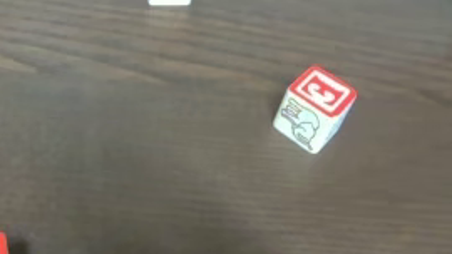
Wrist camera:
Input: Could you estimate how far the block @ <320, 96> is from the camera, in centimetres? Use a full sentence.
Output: The estimated depth of the block @ <320, 96> from the camera is 28.9 cm.
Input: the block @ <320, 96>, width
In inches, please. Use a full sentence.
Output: Width-wise, the block @ <320, 96> comes in at 1.3 in.
